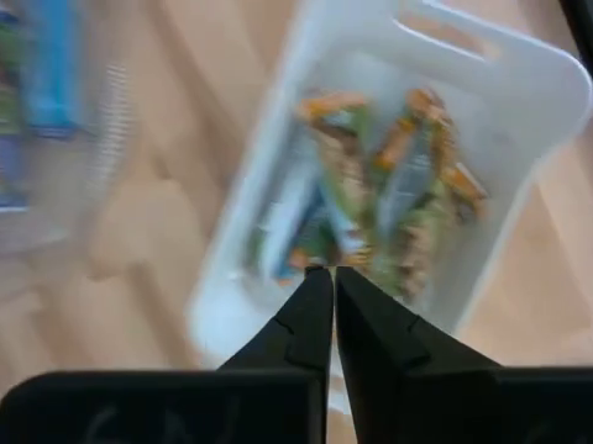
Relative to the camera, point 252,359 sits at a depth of 6 centimetres.
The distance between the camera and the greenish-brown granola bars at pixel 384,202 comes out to 24 centimetres.
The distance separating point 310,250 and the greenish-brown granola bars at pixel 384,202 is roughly 5 centimetres.
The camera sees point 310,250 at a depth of 24 centimetres.
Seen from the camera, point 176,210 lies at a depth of 28 centimetres.
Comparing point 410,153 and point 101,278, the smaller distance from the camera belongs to point 410,153.
